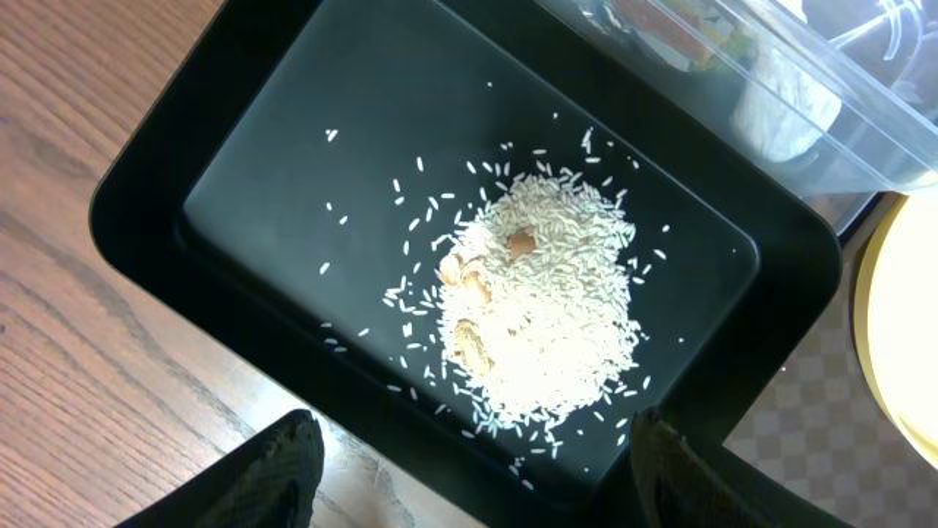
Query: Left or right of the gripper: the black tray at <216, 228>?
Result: Left
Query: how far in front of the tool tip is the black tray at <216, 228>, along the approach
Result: Roughly 0.141m
